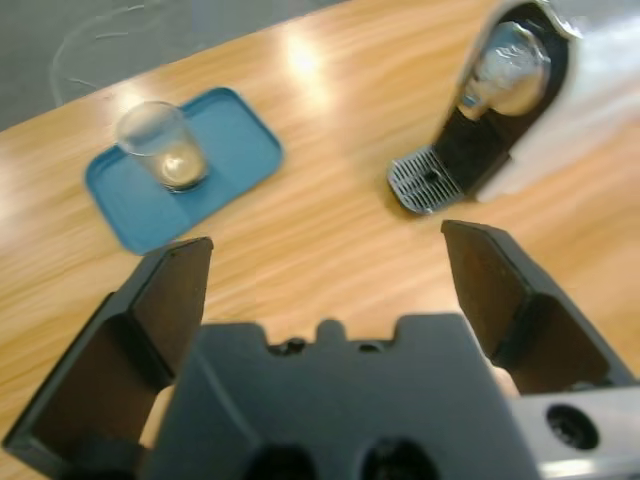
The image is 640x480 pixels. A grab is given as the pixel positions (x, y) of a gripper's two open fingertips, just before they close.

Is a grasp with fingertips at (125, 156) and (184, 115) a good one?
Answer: Yes

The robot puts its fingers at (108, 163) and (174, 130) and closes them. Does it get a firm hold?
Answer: No

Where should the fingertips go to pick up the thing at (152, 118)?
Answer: [[133, 166], [194, 125]]

